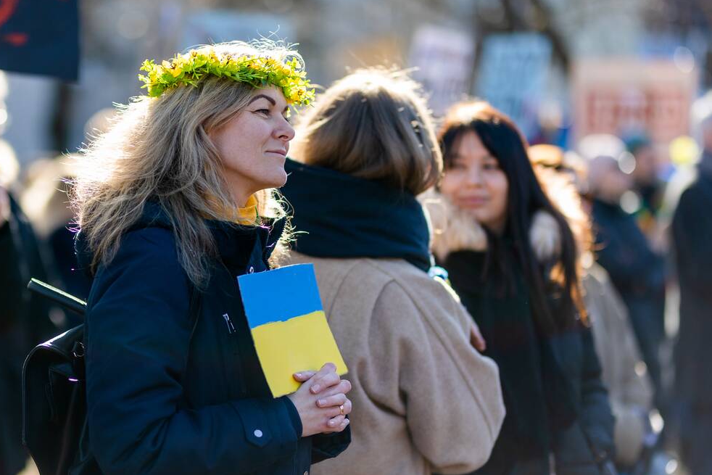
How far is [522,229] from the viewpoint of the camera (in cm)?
687

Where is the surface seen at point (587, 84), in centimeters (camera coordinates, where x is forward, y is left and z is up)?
(2150, -243, 161)

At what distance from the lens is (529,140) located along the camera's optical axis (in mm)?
19845

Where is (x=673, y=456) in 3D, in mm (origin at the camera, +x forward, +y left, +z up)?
(14444, -2242, -1544)

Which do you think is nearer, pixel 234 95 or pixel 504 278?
pixel 234 95

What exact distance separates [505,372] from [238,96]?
2226 millimetres

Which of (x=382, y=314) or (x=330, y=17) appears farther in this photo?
(x=330, y=17)

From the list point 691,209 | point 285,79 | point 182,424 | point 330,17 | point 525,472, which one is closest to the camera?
point 182,424

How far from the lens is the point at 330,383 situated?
14.5 feet

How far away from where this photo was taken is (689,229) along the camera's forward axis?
1071cm

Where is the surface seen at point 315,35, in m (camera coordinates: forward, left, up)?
(45.21, 0.90, 4.45)

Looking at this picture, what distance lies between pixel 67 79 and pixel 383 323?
239 centimetres

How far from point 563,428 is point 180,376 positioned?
9.18 ft

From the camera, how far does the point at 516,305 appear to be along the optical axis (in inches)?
259

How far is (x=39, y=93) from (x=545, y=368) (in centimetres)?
3855

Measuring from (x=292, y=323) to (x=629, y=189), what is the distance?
12.8 metres

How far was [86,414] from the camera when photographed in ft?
14.4

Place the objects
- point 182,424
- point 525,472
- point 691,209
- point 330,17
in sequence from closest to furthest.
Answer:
point 182,424 → point 525,472 → point 691,209 → point 330,17

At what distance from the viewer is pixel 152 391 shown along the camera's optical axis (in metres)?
3.91

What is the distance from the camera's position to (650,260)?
13723 mm

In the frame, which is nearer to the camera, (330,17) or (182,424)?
(182,424)

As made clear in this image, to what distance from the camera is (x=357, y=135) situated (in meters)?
5.53

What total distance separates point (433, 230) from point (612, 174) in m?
7.12
